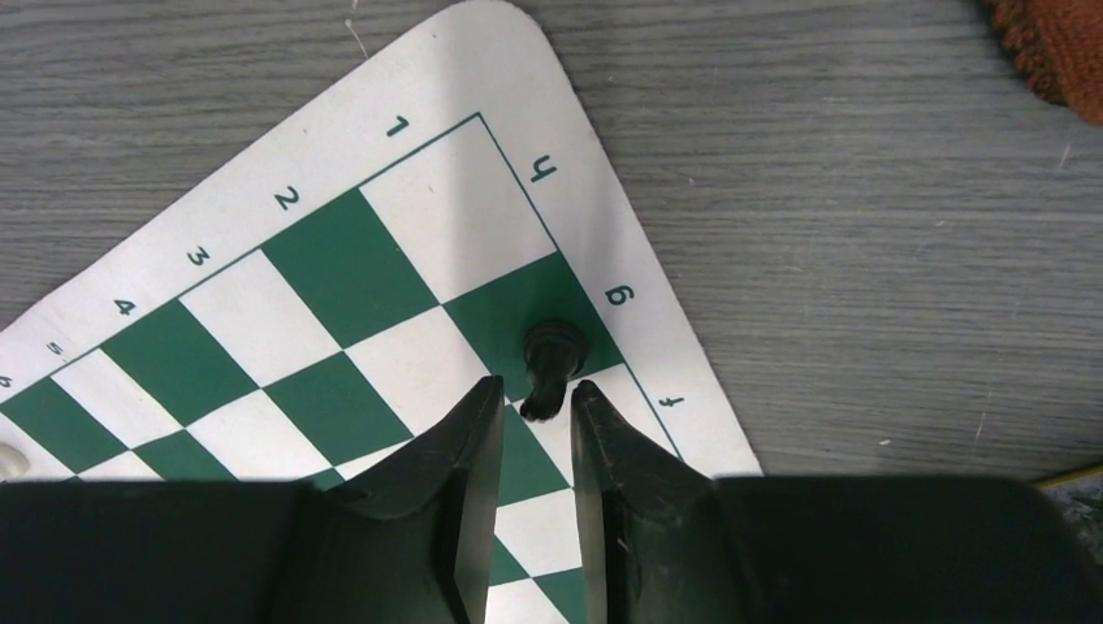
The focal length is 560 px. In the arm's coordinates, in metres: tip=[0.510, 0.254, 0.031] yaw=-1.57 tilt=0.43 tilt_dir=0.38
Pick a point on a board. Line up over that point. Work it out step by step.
Board: pixel (281, 330)
Spot straight below the gripper: (533, 386)
Offset right in the picture ≈ -0.078 m
Offset up in the picture ≈ 0.004 m
Picture right, in the arm's axes = (cos(yaw), sin(yaw)) = (cos(-1.57), sin(-1.57)) = (0.001, -1.000)
Picture up, in the arm's axes = (-sin(yaw), cos(yaw)) = (1.000, 0.001)
Move = offset right × picture right + offset up × picture up = -0.078 × (0.001, -1.000) + 0.004 × (1.000, 0.001) = (0.004, 0.078) m
Goal = tip + move = (0.510, 0.254) + (0.004, 0.078) = (0.514, 0.332) m
Distance to move = √(0.004² + 0.078²) = 0.078 m
Lined up before moving (within 0.02 m)? 0.078 ≥ 0.02, so no
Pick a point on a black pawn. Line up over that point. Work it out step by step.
Black pawn: pixel (557, 347)
Spot straight below the gripper: (533, 386)
Offset right in the picture ≈ 0.006 m
Offset up in the picture ≈ 0.011 m
Picture right, in the arm's axes = (cos(yaw), sin(yaw)) = (cos(-1.57), sin(-1.57)) = (0.001, -1.000)
Picture up, in the arm's axes = (-sin(yaw), cos(yaw)) = (1.000, 0.001)
Move = offset right × picture right + offset up × picture up = 0.006 × (0.001, -1.000) + 0.011 × (1.000, 0.001) = (0.011, -0.006) m
Goal = tip + move = (0.510, 0.254) + (0.011, -0.006) = (0.521, 0.248) m
Distance to move = √(0.011² + (-0.006)²) = 0.013 m
Lined up before moving (within 0.02 m)? 0.013 < 0.02, so yes
